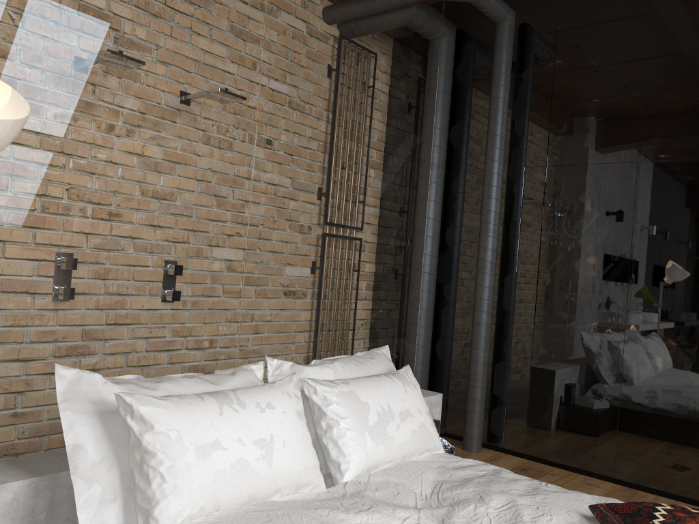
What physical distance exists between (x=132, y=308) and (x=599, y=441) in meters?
3.04

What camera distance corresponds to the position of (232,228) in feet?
8.39

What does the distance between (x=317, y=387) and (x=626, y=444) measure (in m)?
2.39

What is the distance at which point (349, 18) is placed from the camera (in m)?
3.06

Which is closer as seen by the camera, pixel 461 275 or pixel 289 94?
pixel 289 94

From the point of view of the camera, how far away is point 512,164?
4.33 metres

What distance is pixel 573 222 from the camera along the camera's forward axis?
403cm

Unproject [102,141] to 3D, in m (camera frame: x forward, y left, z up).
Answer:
(2.10, 0.86, 0.42)

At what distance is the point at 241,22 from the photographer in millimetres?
2539

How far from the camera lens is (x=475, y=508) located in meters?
2.05

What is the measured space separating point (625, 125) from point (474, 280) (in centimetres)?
145

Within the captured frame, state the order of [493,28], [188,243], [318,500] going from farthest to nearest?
[493,28]
[188,243]
[318,500]

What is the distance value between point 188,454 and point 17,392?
0.64 metres

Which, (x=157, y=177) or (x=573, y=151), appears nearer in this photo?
(x=157, y=177)

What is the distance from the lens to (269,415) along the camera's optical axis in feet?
6.61

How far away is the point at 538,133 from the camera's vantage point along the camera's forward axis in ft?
13.9

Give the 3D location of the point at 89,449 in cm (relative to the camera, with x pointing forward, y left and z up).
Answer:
(174, 75, -54)

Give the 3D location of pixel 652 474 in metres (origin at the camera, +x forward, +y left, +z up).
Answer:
(3.64, -1.82, -1.28)

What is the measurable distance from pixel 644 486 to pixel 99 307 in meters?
3.30

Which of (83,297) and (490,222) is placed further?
(490,222)

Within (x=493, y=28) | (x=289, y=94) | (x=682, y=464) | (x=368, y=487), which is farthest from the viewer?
(x=493, y=28)

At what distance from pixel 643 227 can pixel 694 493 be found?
158 cm

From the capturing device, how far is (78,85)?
2.02 meters
